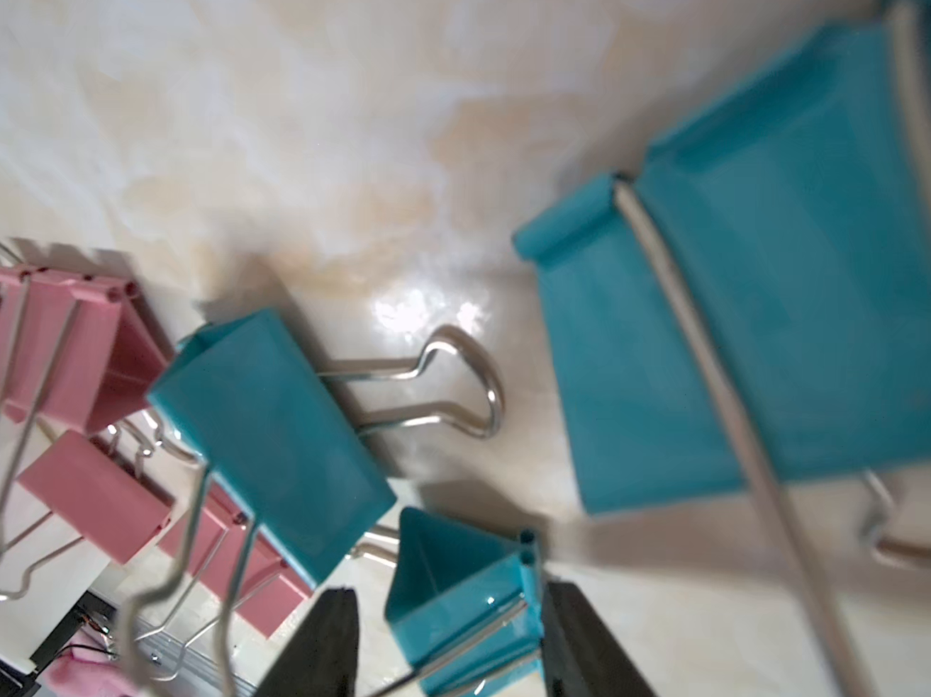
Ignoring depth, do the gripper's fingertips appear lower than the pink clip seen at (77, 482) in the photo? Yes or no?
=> yes
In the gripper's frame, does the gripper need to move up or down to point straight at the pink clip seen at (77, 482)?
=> down
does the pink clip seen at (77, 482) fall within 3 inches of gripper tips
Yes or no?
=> no
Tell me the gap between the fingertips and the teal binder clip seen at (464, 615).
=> 4 millimeters
